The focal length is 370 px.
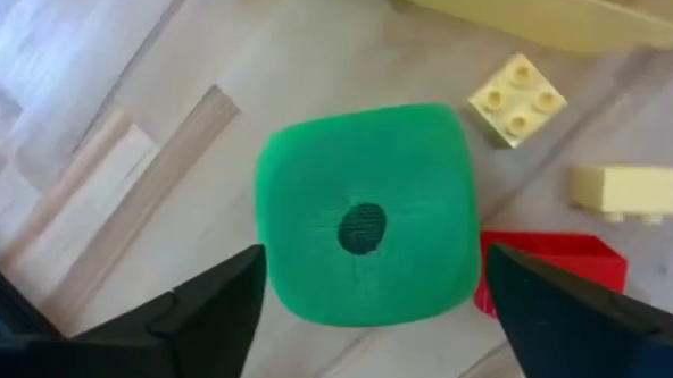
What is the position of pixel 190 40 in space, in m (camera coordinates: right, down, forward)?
(-0.085, -0.087, 0.217)

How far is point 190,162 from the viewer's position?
0.225 meters

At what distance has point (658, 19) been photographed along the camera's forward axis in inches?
4.67

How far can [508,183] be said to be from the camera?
0.192 m

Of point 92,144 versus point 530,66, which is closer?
point 530,66

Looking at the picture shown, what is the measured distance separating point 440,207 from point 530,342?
0.053 metres

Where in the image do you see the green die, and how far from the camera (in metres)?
[365, 218], 0.128 metres

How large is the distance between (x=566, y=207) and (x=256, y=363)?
0.667 feet

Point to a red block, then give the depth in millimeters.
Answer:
(593, 267), 159 millimeters

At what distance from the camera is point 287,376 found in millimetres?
228

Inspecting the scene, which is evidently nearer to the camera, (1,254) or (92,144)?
(92,144)

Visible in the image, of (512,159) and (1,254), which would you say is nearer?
(512,159)

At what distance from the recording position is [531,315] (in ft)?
0.274

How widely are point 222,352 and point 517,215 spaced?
16.9 cm

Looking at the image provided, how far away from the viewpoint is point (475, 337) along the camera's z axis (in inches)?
8.04

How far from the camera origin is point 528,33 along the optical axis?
0.577 feet

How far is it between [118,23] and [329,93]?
13.7 cm

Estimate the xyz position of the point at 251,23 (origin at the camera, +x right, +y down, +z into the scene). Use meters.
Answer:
(-0.048, -0.094, 0.209)

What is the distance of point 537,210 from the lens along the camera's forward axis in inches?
7.53
